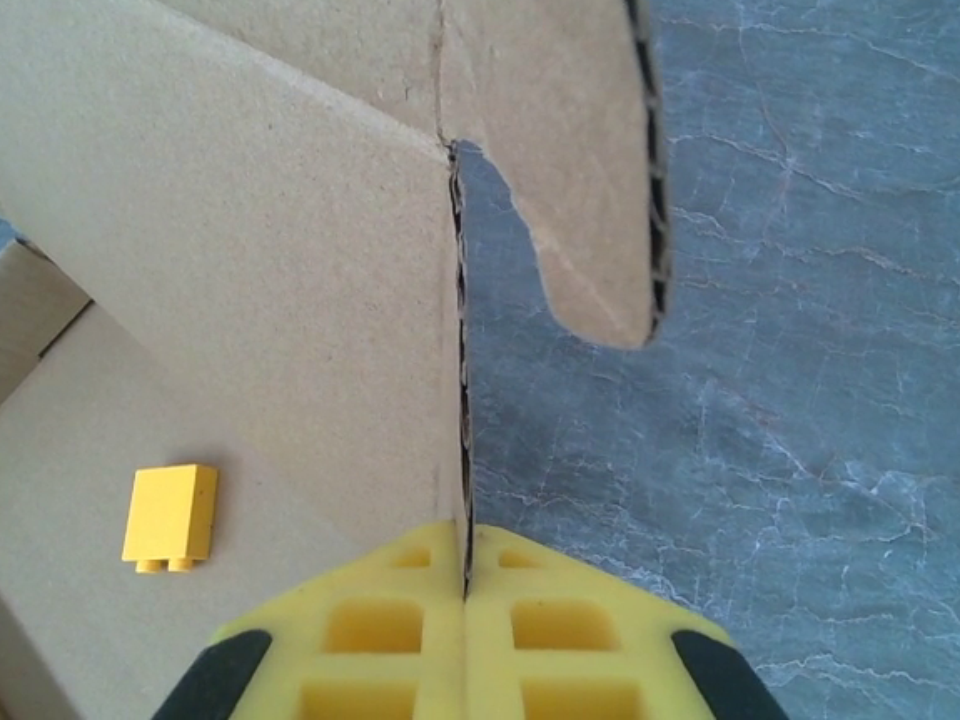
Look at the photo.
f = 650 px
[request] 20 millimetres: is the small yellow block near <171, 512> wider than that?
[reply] Yes.
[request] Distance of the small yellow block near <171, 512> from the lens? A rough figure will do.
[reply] Close to 28 centimetres.
